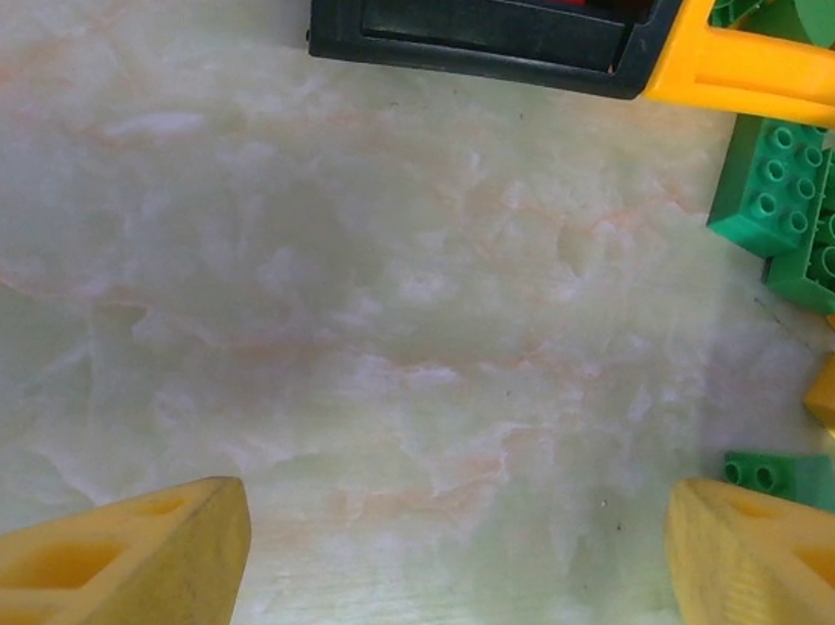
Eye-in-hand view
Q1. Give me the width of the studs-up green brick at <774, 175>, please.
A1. 4.0 cm

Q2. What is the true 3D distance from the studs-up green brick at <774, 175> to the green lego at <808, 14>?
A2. 6.9 cm

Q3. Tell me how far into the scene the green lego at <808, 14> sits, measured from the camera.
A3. 24.8 cm

